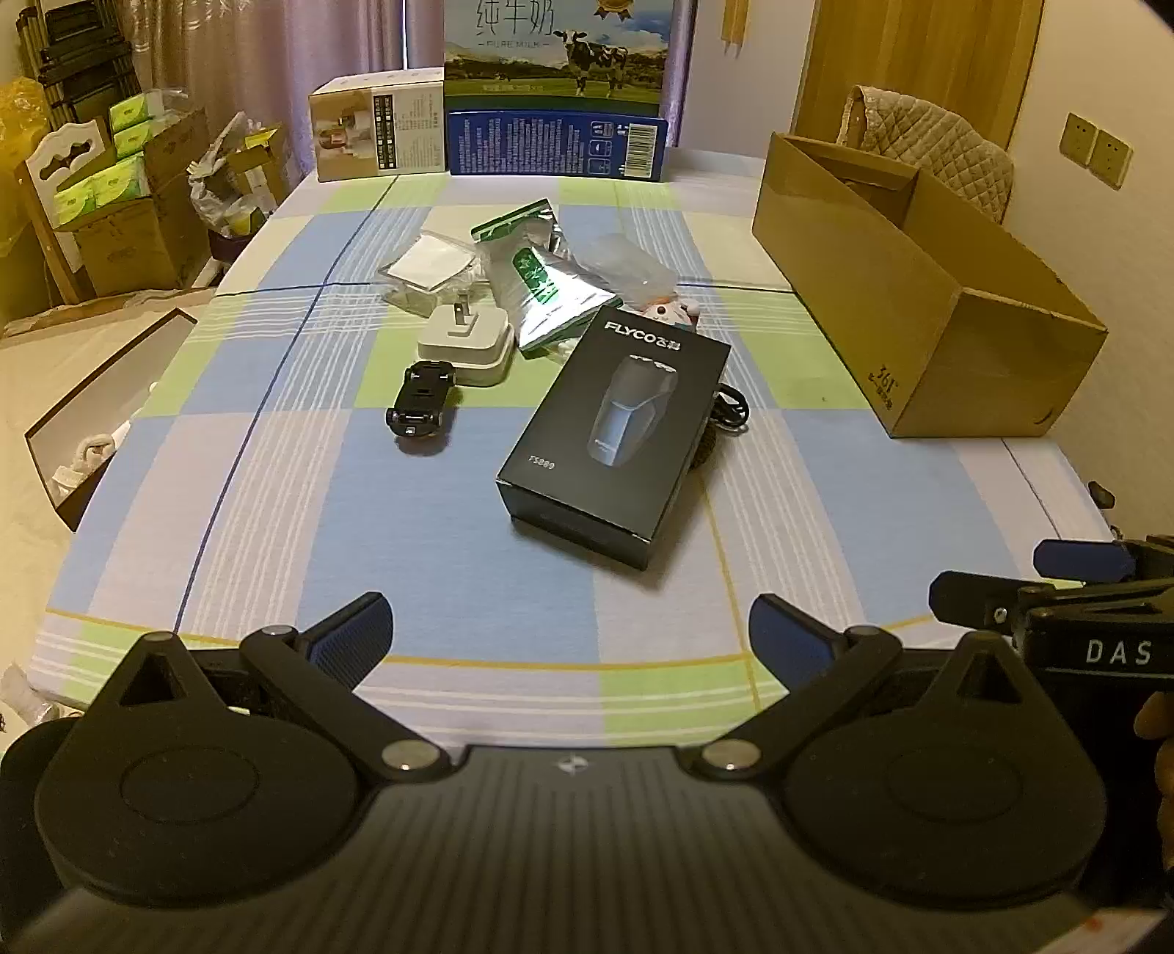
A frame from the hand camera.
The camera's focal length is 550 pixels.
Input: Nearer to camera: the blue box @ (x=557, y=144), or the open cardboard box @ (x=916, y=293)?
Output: the open cardboard box
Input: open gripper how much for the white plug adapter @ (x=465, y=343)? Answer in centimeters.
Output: 6.7 centimeters
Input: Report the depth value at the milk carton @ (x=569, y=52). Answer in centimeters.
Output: 51.9 centimeters
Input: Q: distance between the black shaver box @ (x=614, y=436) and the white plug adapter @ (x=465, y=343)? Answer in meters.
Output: 0.144 meters
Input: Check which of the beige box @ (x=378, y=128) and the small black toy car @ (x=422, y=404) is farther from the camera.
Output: the beige box
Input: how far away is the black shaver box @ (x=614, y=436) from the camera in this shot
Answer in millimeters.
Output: 262 millimeters
